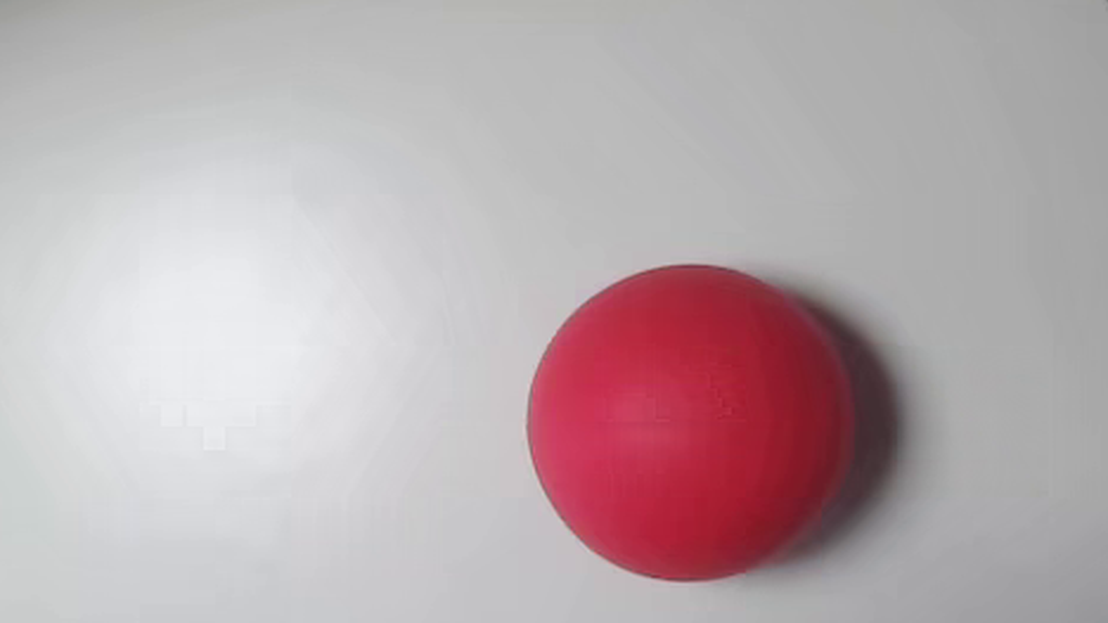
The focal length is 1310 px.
Input: Guess how far the red ball is from the lens.
Output: Approximately 22.2 centimeters
Input: Does the red ball measure less than 14 centimeters from side to side?
Output: Yes
